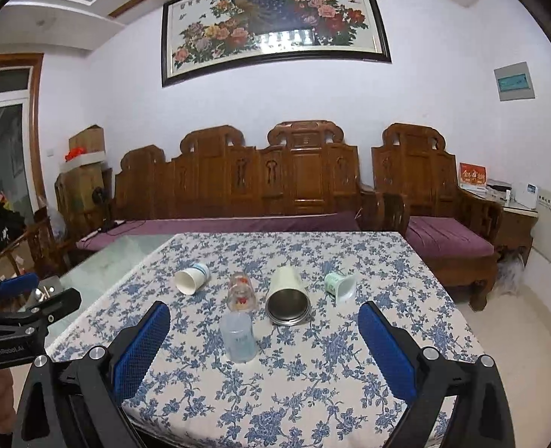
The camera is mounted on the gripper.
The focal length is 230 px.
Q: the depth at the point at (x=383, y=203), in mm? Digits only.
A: 946
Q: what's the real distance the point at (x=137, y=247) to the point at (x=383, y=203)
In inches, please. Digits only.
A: 43.9
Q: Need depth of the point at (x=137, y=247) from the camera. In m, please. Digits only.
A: 0.923
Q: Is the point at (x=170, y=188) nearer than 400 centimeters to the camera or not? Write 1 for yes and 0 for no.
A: 1
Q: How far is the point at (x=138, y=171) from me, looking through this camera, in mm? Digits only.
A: 1779
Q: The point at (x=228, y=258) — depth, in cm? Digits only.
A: 76.7
